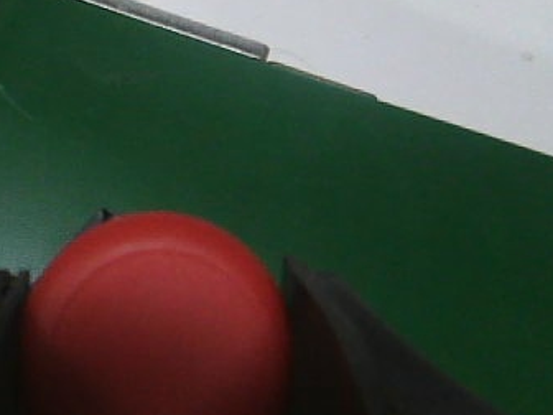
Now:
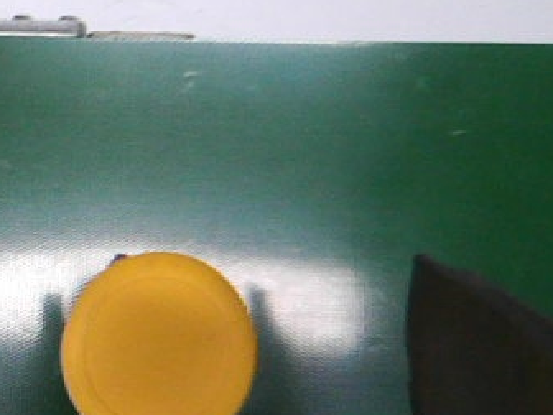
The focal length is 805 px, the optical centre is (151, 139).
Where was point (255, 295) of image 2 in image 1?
hidden
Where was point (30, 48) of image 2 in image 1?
[204, 57]
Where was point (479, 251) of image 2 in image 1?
out of view
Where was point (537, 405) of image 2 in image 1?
on the gripper
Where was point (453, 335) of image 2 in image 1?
on the gripper
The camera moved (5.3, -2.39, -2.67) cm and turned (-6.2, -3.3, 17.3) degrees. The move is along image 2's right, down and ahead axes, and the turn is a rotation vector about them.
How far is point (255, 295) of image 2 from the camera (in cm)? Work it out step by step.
In image 1: hidden, so can't triangulate
Depth by eye ≈ 23.0 cm
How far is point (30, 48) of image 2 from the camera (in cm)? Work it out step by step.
In image 1: (204, 57)
Lens distortion: small
Without the rotation = (204, 57) rotated by (6.2, 3.3, -17.3) degrees = (211, -51)
Parallax in x = 211 - 30 = 181 px
Pixels from centre = 211 - 151 = 60 px
Depth = (focal length · move right - pixels from centre · move ahead) / parallax = (805 · 5.3 - 60 · (-2.67)) / 181 = (4266.5 - (-160.2)) / 181 = 4426.7 / 181 = 24.5 cm
